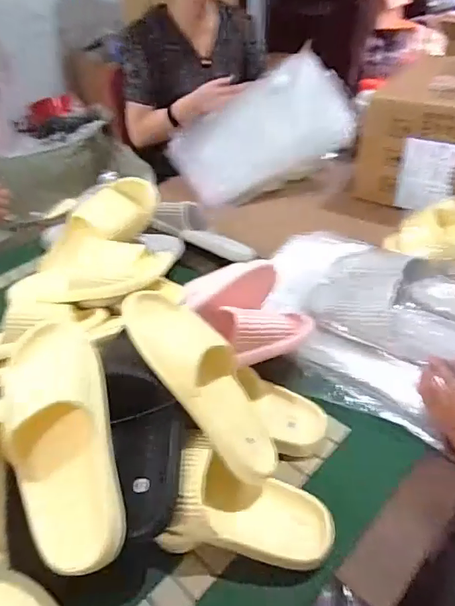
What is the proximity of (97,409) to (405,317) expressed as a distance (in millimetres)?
449

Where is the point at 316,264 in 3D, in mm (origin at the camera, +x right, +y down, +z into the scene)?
(163, -69, 847)

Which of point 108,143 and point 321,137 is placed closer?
point 321,137

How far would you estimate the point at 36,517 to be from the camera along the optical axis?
444mm

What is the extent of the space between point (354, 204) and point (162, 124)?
60.4cm

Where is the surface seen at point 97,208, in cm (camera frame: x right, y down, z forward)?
(-22.8, -16.6, 81.4)

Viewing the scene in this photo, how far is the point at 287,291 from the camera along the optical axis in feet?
2.553

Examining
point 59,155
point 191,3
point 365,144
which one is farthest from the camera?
point 59,155

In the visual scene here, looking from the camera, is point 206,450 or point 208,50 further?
point 208,50

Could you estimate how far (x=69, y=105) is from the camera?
2562 mm

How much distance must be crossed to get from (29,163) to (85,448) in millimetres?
1195

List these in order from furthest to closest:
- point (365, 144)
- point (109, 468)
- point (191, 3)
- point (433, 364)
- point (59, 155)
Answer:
1. point (59, 155)
2. point (191, 3)
3. point (365, 144)
4. point (433, 364)
5. point (109, 468)

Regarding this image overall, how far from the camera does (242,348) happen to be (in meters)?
0.583

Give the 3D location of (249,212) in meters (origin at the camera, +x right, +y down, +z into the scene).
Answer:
(0.056, -0.232, 1.182)

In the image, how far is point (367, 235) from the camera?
3.737 ft

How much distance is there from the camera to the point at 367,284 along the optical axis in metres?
0.723

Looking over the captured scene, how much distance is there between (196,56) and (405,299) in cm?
104.0

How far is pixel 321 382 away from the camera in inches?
25.57

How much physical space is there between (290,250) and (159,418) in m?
0.458

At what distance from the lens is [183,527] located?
1.560 ft

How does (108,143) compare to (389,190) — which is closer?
(389,190)

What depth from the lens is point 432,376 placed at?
0.628 m

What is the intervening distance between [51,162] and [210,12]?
637 millimetres
